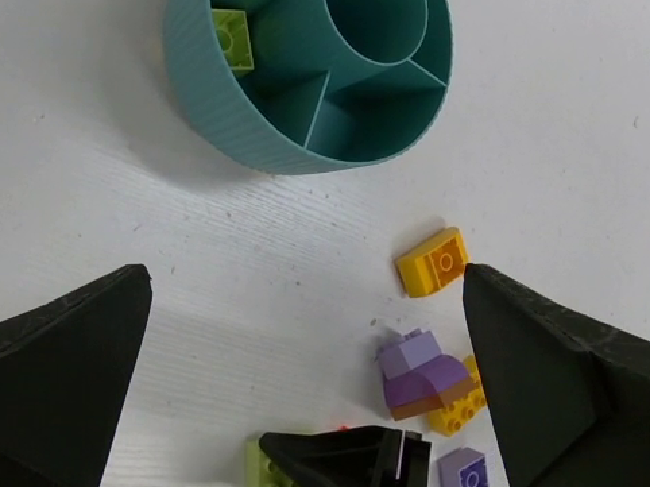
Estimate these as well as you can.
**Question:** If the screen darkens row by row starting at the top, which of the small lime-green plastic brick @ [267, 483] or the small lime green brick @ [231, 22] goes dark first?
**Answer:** The small lime green brick.

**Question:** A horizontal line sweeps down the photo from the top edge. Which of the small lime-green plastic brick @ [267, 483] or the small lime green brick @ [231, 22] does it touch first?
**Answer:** The small lime green brick.

